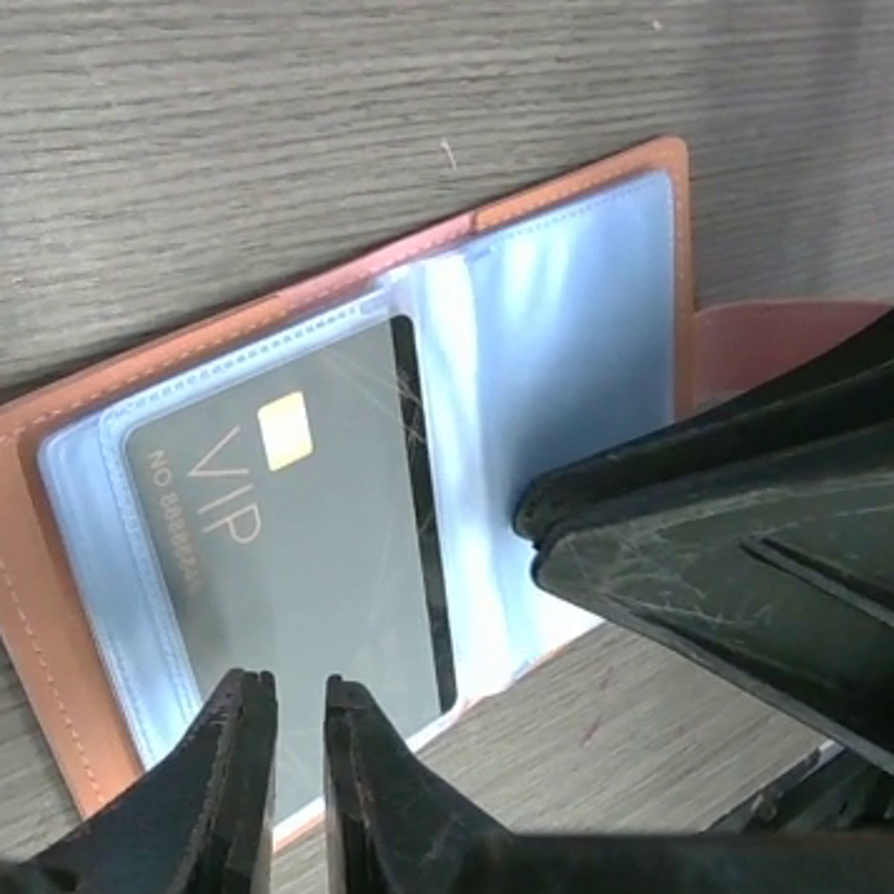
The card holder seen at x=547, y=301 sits 0.091 meters from the gripper's fingertips.
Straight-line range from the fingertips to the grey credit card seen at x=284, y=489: 0.034 meters.
